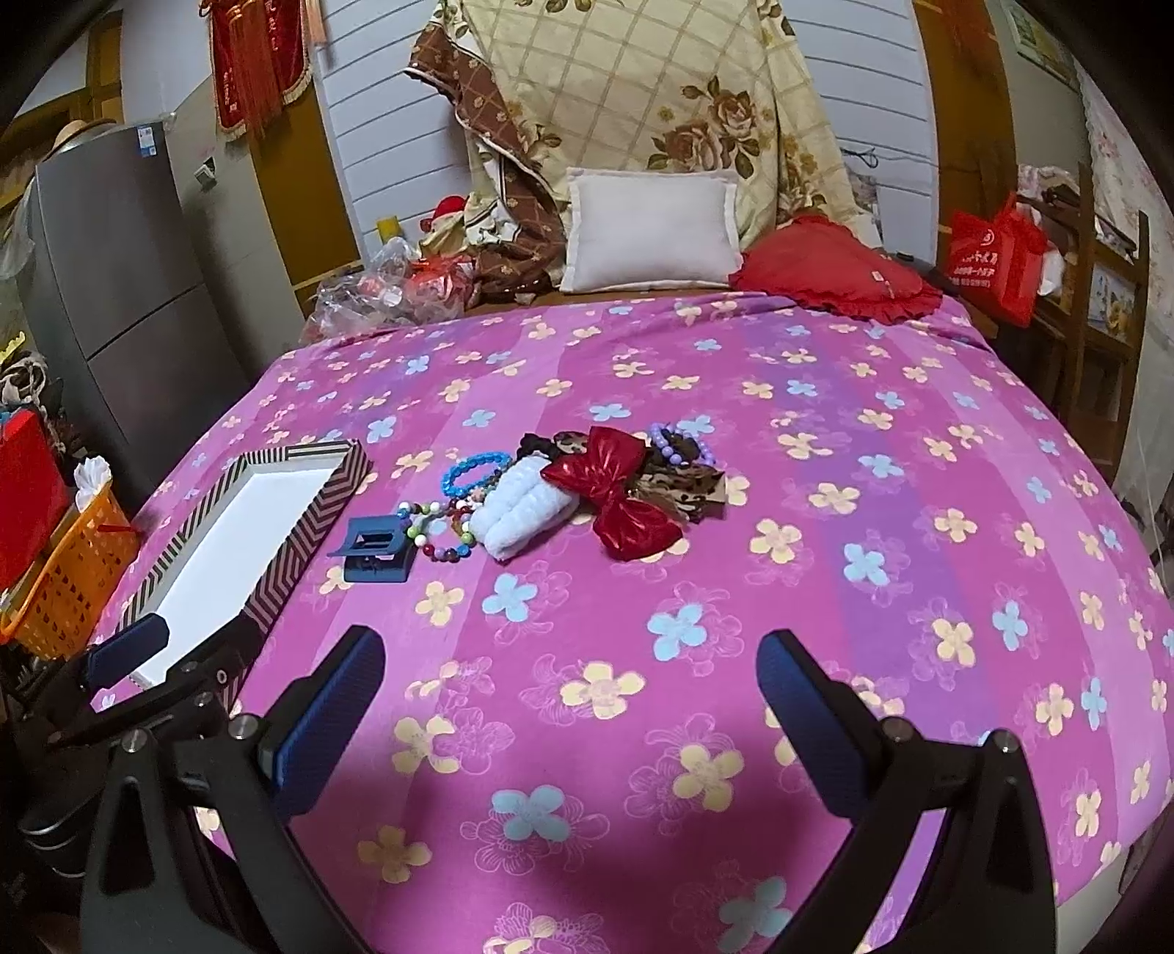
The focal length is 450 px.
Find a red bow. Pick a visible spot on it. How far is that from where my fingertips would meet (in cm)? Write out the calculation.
Where the fingertips would meet: pixel (570, 625), depth ≈ 12.9 cm
Red bow: pixel (633, 528), depth ≈ 30.8 cm
Ahead = object depth - fingertip depth = 30.8 - 12.9 = 17.9 cm
Right of the fingertips ≈ 4.5 cm
Down from the fingertips ≈ -1.8 cm
Straight-line distance = √(ahead² + right² + down²) = √(17.9² + 4.5² + (-1.8)²) = 18.5 cm
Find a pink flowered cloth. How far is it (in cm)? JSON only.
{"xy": [569, 766], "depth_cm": 21.1}
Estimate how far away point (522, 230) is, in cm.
92.7
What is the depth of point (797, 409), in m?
0.415
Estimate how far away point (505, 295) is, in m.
0.954
